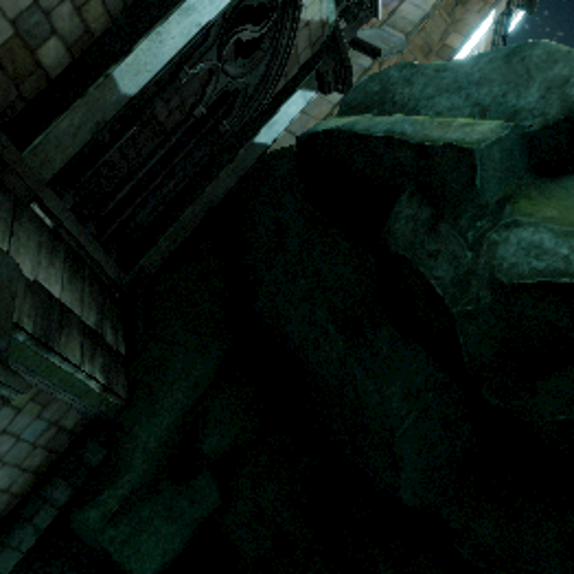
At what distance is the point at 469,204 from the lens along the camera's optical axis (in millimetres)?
7060

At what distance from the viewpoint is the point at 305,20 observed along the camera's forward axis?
33.7 ft

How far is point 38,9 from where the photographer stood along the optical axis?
666 centimetres

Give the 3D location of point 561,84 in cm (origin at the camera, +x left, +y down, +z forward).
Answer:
(-298, -221, 723)

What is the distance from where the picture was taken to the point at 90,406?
9.48 meters

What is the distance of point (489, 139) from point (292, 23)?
443 cm

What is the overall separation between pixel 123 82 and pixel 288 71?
3813mm

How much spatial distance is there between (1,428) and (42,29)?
178 inches

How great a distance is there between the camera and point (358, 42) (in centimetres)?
1498

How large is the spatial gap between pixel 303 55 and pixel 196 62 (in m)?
2.40

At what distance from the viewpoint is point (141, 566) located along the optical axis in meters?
10.5

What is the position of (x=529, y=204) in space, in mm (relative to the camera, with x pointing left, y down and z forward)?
(-2502, -870, 7009)

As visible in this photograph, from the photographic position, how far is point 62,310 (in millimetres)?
8221

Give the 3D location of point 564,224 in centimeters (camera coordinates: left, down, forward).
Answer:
(-271, -63, 664)

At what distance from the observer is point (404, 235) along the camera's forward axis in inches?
299

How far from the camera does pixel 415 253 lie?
747 centimetres
